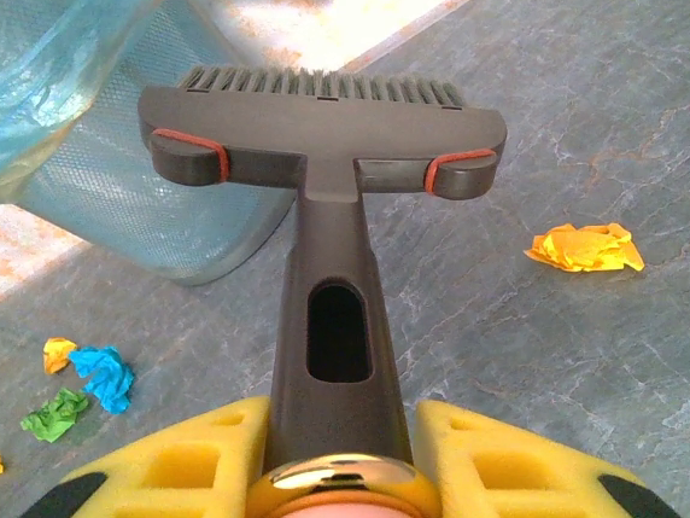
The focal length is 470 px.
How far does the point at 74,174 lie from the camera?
334mm

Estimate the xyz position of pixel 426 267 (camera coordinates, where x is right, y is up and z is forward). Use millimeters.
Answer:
(57, -6, 331)

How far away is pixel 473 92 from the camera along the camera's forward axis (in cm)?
39.4

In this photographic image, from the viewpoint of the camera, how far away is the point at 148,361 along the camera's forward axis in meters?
0.458

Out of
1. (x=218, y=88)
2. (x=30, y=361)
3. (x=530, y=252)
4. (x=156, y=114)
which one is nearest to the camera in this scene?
(x=156, y=114)

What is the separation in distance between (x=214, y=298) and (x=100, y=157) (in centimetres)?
16.8

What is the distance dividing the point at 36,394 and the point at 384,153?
568mm

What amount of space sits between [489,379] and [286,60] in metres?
0.431

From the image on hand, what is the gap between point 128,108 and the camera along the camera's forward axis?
323 mm

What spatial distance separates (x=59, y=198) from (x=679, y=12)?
468mm

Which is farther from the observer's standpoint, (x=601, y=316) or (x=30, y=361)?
(x=30, y=361)

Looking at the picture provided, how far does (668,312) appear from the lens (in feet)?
0.768

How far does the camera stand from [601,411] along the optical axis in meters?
0.230

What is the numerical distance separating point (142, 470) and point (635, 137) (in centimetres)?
32.7

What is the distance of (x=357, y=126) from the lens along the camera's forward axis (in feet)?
0.574

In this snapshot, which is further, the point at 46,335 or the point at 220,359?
the point at 46,335

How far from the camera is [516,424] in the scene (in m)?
0.248

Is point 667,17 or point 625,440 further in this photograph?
point 667,17

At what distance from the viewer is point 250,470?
0.067 metres

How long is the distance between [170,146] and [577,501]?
0.147m

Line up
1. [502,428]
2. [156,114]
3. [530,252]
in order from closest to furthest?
1. [502,428]
2. [156,114]
3. [530,252]

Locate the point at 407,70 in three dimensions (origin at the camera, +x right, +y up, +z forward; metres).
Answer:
(0.062, 0.188, 0.464)

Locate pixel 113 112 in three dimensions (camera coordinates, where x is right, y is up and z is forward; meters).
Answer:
(-0.157, 0.099, 0.318)
